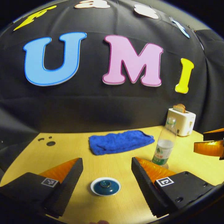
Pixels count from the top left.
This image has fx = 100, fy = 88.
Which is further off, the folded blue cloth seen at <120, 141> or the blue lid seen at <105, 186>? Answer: folded blue cloth
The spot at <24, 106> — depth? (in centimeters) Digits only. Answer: 38.0
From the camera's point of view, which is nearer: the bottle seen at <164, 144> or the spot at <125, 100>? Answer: bottle seen at <164, 144>
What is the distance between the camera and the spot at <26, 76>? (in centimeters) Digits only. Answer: 30.8
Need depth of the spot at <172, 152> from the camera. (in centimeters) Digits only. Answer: 36.8
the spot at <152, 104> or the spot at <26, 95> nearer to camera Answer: spot at <26, 95>
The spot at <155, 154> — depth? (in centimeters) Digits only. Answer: 28.2
